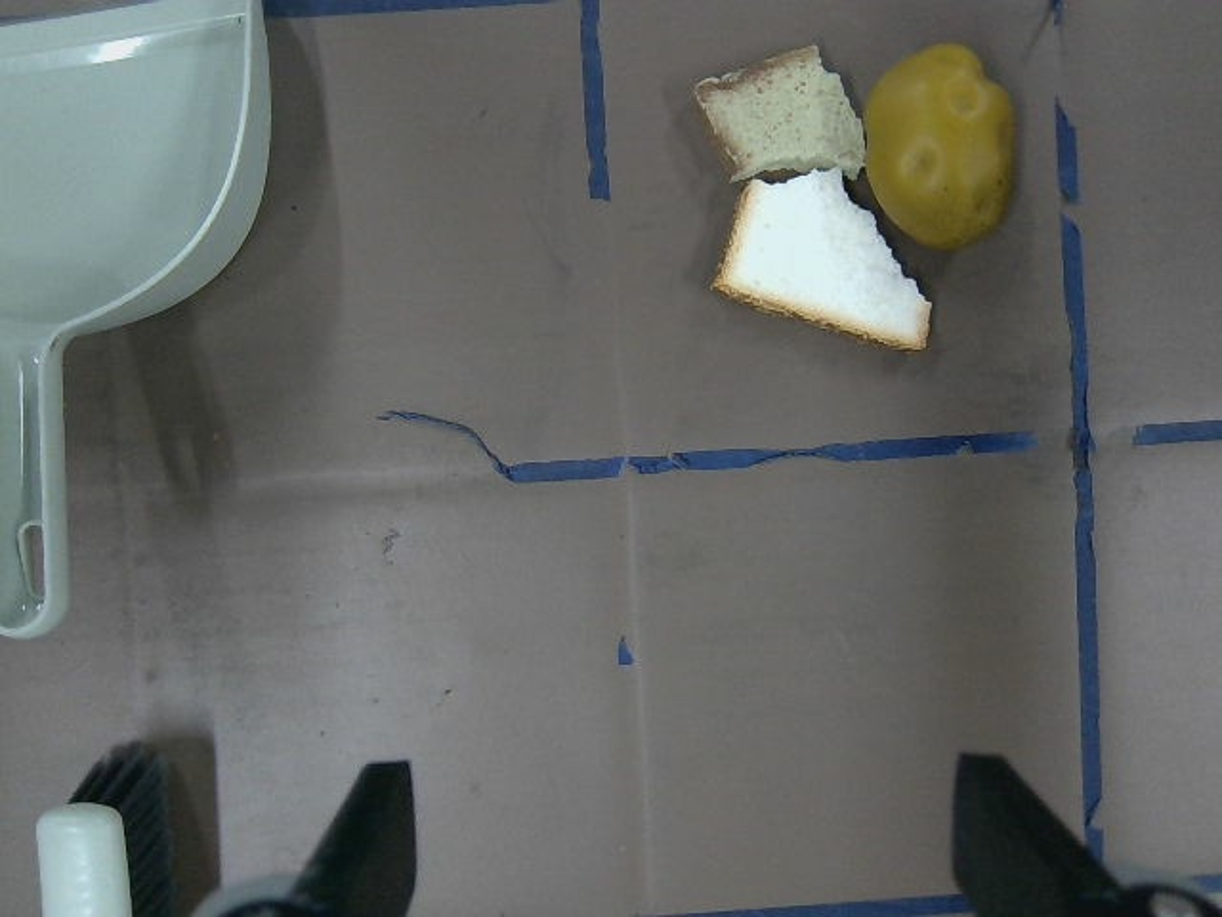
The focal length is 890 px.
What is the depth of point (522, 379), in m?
0.447
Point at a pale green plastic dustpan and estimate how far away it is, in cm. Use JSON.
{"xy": [134, 106], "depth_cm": 43.7}
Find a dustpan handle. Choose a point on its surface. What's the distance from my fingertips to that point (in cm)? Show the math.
Where the fingertips would meet: pixel (680, 778), depth ≈ 16.0 cm
Dustpan handle: pixel (31, 386), depth ≈ 38.1 cm
Forward = object depth − fingertip depth = 38.1 − 16.0 = 22.1 cm
Right of the fingertips ≈ -26.3 cm
Down from the fingertips ≈ -8.9 cm
Straight-line distance = √(forward² + right² + down²) = √(22.1² + (-26.3)² + (-8.9)²) = 35.5 cm
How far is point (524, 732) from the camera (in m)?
0.455
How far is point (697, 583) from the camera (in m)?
0.453
